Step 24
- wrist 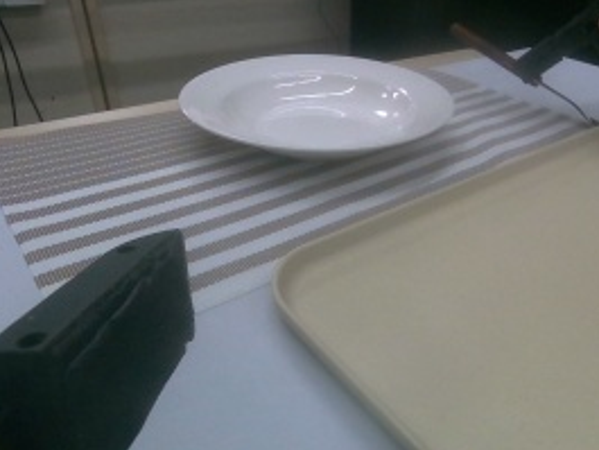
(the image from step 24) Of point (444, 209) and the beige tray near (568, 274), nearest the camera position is the beige tray near (568, 274).
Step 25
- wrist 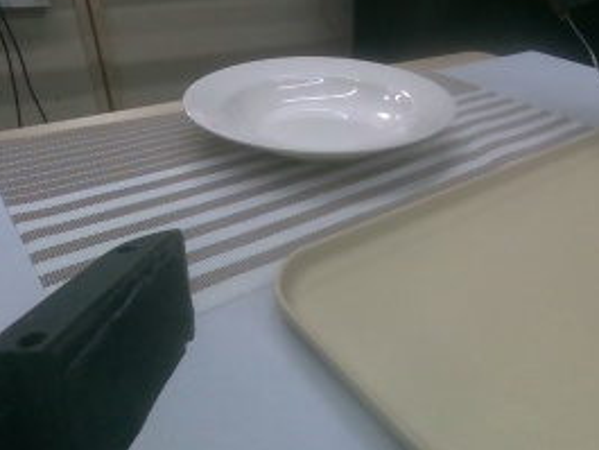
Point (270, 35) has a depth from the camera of 166.3 cm.
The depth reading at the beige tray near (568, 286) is 24.3 cm.
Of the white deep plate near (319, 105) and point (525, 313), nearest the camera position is point (525, 313).
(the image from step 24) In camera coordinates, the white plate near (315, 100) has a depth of 44.6 cm.
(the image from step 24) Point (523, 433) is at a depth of 17.4 cm.
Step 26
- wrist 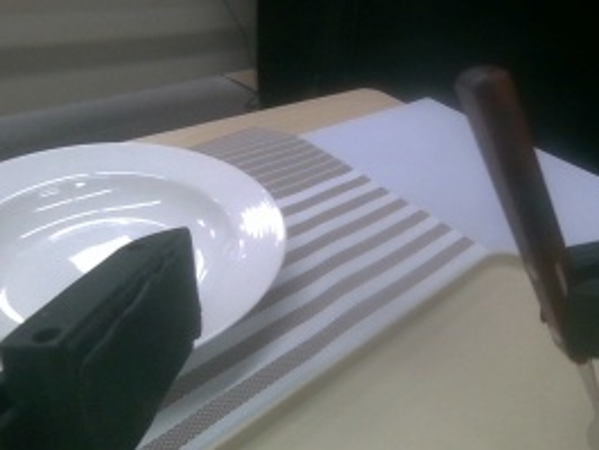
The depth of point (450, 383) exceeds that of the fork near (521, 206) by 13.7 cm.
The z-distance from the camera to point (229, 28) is 165.4 cm.
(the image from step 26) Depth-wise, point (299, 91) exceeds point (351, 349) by 116.0 cm.
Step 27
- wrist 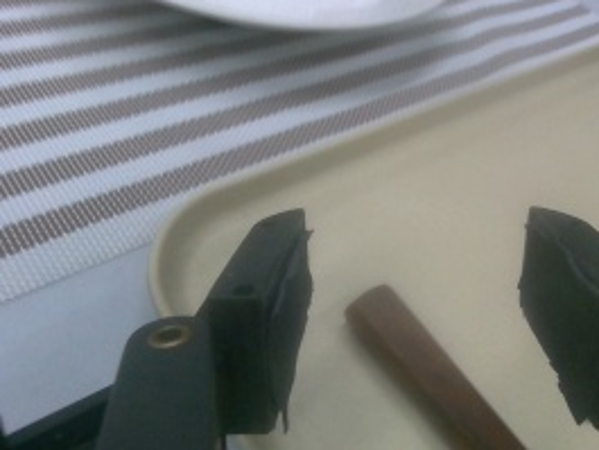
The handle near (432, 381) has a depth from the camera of 13.8 cm.
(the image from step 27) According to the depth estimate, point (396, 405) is 13.8 cm from the camera.
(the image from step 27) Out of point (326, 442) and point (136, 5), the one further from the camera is point (136, 5).
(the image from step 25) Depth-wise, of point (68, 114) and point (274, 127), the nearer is point (274, 127).
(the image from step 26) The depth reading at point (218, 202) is 35.0 cm.
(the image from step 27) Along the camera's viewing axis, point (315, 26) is 20.2 cm out.
